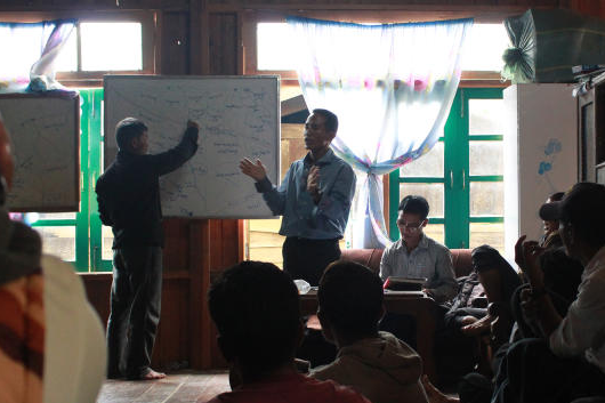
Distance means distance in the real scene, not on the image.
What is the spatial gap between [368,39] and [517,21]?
3.41 ft

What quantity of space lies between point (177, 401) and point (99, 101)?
2484 mm

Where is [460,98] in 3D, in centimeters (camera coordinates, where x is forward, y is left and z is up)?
(618, -114, 74)

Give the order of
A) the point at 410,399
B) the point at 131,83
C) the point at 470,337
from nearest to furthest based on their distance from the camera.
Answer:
1. the point at 410,399
2. the point at 470,337
3. the point at 131,83

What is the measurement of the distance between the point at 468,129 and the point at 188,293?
7.47 ft

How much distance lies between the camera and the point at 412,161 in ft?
20.2

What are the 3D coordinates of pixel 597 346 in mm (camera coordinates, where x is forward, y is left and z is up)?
(2197, -774, -380)

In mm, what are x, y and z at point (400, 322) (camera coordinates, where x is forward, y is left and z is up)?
(4797, -546, -678)

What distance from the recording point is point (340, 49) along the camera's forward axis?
6.02 metres

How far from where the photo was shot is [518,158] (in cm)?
535

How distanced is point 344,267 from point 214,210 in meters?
3.67

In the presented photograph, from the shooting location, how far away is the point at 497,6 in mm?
5941

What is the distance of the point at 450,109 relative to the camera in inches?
239

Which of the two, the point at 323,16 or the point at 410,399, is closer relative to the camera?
the point at 410,399

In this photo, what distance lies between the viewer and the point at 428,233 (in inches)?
241

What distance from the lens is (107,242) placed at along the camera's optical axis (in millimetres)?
6179

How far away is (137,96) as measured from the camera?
18.9 feet

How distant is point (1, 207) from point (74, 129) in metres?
5.26

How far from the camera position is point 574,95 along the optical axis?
4.89m

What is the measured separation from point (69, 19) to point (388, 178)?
243cm

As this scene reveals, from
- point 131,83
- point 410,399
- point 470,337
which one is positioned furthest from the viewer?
point 131,83

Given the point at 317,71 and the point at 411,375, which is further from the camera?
the point at 317,71

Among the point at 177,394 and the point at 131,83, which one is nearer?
the point at 177,394
